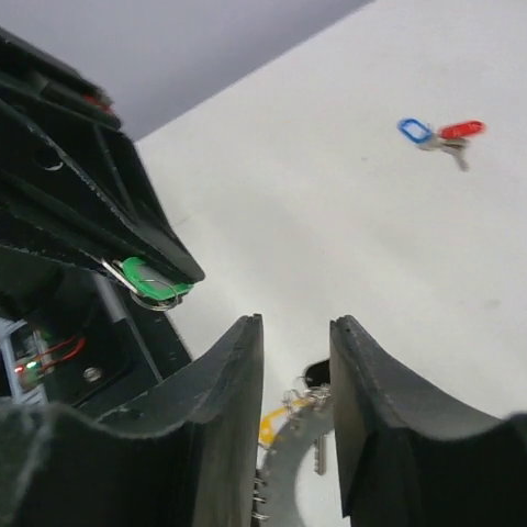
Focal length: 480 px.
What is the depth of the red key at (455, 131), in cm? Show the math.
Physical size ≈ 5.1 cm
Endpoints: (438, 135), (485, 125)
Apparent size = √((485 - 438)² + (135 - 125)²) = 48 px
Depth = focal length × physical size / apparent size = 480 × 5.1 / 48 = 51.0 cm
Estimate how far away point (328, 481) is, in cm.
33.6
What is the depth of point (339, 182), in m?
0.522
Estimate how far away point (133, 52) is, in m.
0.659
